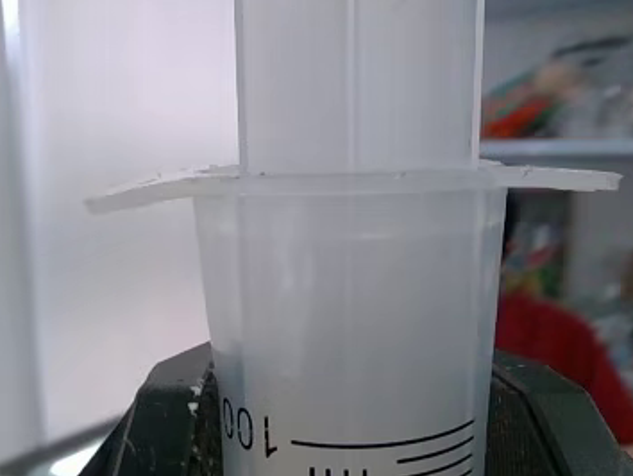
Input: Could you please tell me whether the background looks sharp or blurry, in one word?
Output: Blurry
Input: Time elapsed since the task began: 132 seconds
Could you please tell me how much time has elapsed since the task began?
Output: 132 seconds
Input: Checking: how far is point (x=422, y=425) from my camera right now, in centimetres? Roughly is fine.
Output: 8 cm
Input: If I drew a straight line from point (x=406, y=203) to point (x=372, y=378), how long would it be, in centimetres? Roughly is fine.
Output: 2 cm
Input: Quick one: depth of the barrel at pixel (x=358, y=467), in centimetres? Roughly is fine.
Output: 8 cm
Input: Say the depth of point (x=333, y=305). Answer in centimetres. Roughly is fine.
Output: 8 cm
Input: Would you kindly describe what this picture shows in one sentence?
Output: A large translucent plastic syringe with black scale markings is seen close up between dark gripper fingers, with blurred shelves and a red shape behind it.
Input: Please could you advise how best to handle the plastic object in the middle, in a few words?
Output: Grip it gently, without squeezing hard.
